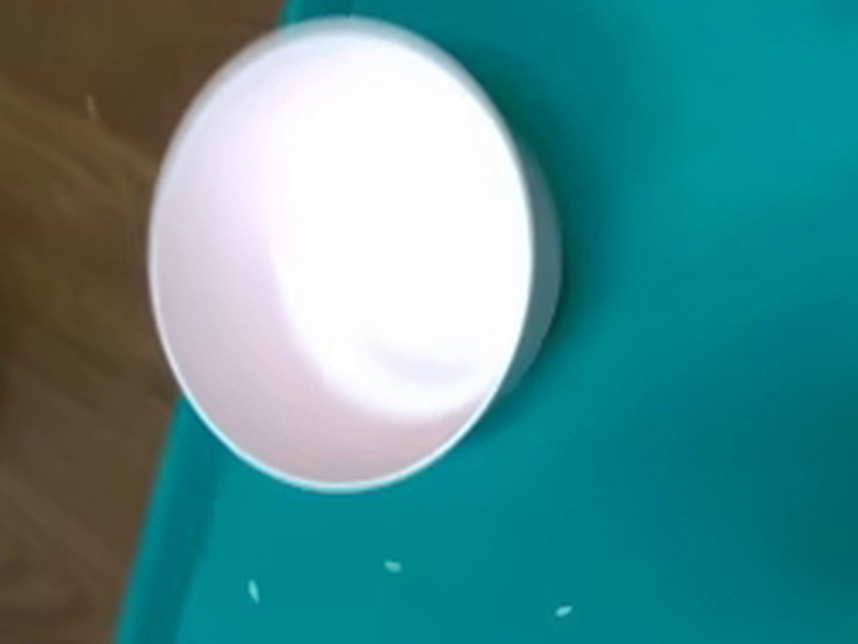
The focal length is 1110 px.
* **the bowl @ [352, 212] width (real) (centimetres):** 11.4
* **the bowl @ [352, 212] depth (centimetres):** 32.4
